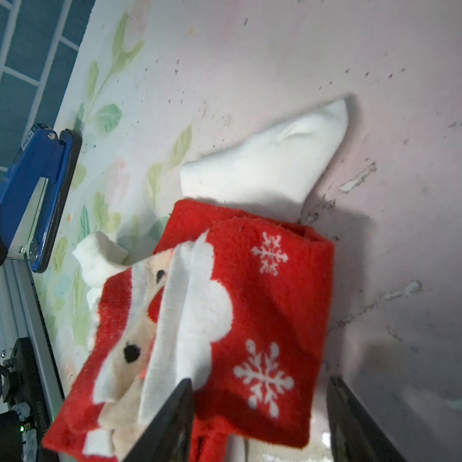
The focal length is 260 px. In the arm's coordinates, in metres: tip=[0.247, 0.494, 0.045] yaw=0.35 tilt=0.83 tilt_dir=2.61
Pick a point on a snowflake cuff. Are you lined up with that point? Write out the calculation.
Snowflake cuff: at (264, 303)
Spot straight below the gripper: (253, 387)
Gap right in the image ≈ 0.008 m
Gap up in the image ≈ 0.028 m
Image right, in the arm's axes = (cos(yaw), sin(yaw)) = (cos(0.35), sin(0.35)) = (0.939, 0.343)
Image up, in the arm's axes = (-sin(yaw), cos(yaw)) = (-0.343, 0.939)
Move = gap right × image right + gap up × image up = 0.008 × (0.939, 0.343) + 0.028 × (-0.343, 0.939) = (-0.002, 0.029) m
New position = tip + move = (0.247, 0.494) + (-0.002, 0.029) = (0.245, 0.523) m
Length of the move = √((-0.002)² + 0.029²) = 0.029 m
Lined up (within 0.02 m)? 0.029 ≥ 0.02, so no
